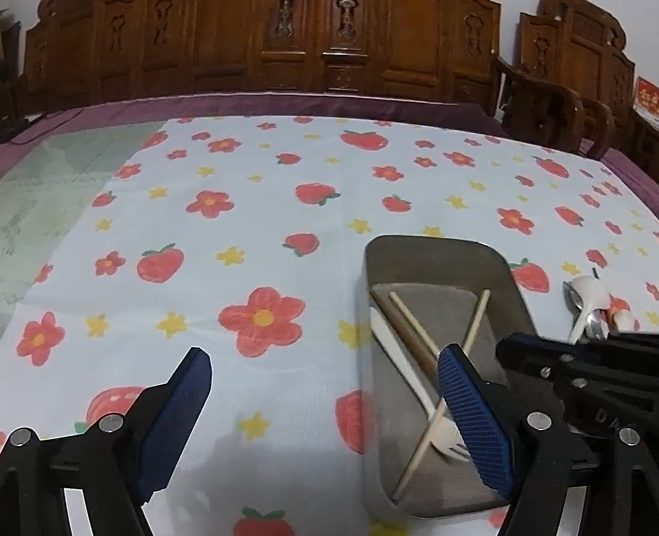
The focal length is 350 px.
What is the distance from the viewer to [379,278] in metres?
0.30

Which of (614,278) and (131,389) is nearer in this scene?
(131,389)

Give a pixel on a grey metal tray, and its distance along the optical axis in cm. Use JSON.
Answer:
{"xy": [440, 246], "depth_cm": 28.4}

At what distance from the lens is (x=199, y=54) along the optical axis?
3.506 feet

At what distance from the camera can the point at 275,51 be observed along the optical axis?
1.08m

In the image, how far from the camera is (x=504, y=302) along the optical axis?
0.864 ft

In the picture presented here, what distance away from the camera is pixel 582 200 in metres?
0.48

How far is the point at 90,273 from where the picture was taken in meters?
0.30

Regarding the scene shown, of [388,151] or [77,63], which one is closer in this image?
[388,151]

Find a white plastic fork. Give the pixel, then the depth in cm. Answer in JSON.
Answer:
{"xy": [399, 367], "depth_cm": 24.5}

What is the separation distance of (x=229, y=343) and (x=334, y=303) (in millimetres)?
93

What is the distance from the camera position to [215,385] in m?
0.23

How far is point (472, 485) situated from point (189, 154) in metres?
0.54

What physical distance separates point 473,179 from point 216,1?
3.827 ft

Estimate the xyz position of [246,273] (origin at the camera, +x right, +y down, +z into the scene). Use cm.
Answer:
(-7.5, 0.5, 31.3)

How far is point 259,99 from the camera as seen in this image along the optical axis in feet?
3.42

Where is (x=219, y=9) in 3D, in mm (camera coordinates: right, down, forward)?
(-403, -951, 987)

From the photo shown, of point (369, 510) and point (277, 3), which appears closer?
point (369, 510)

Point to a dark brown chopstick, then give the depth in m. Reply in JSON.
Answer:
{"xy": [403, 323], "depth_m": 0.279}

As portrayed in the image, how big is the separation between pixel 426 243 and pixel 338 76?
1077 millimetres
